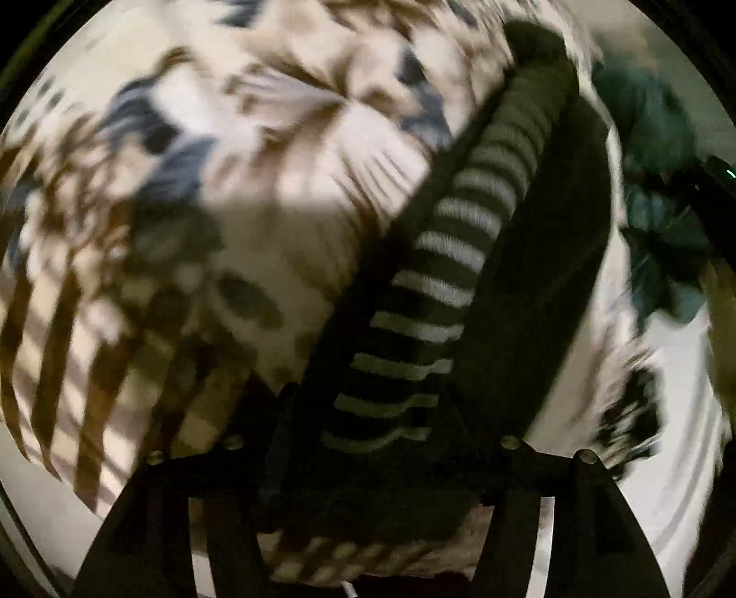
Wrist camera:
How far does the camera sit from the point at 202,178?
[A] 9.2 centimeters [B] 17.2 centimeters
[A]
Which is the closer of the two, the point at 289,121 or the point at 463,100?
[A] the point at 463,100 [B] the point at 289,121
[B]
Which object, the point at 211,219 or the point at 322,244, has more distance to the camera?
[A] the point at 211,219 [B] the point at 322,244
[B]
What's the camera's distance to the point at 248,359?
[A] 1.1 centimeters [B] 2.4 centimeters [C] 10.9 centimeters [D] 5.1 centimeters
[C]
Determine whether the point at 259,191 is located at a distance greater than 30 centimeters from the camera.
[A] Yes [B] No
[B]
